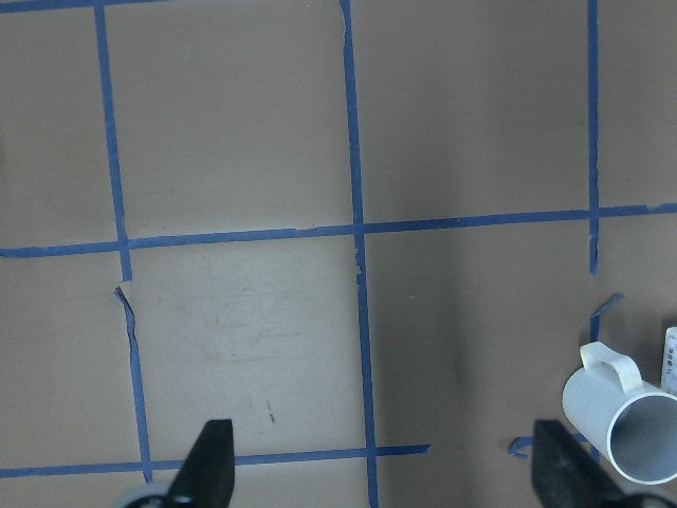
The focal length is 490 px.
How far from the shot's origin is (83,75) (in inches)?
19.02

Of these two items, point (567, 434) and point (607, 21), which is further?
point (607, 21)

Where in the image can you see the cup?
(624,423)

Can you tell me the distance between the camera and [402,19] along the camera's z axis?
1.574ft

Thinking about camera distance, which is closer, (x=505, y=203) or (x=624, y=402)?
(x=624, y=402)

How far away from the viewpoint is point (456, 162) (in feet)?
1.624

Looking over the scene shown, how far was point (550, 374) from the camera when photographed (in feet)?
1.703

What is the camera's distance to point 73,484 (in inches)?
20.80

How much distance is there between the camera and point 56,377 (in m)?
0.516

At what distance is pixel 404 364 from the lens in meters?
0.517

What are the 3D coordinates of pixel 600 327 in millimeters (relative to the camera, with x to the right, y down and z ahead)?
(272, 75, 514)

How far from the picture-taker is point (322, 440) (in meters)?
0.525

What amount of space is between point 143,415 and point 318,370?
19.3 cm

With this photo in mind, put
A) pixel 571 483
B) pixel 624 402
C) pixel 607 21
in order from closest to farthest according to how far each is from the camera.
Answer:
1. pixel 571 483
2. pixel 624 402
3. pixel 607 21

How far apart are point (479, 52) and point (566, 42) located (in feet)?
0.283

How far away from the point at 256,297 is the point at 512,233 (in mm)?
272

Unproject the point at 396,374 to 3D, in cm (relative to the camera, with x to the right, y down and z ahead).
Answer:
(5.8, 12.5, 51.8)

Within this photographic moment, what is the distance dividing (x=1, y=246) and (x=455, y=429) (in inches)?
20.05
